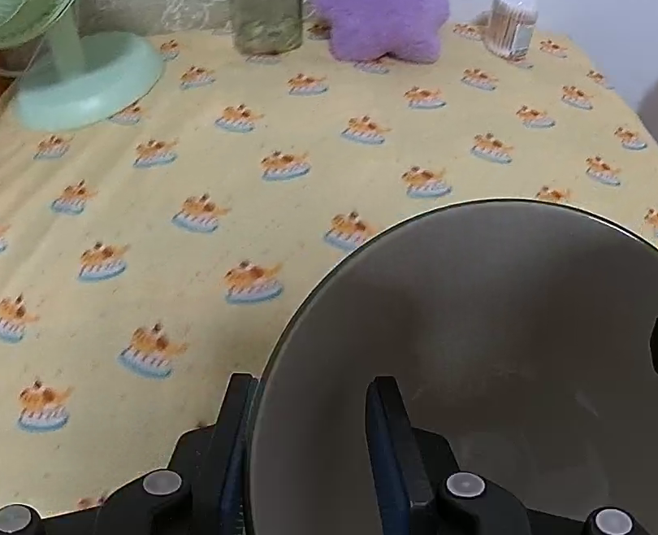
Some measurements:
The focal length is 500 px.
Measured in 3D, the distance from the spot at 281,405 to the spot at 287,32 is 19 in.
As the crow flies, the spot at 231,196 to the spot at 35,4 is 9 in.
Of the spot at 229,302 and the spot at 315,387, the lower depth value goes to the spot at 315,387.
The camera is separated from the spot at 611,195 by 16 in.
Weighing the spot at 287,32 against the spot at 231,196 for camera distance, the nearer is the spot at 231,196.
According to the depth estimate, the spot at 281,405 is 4 in from the camera.
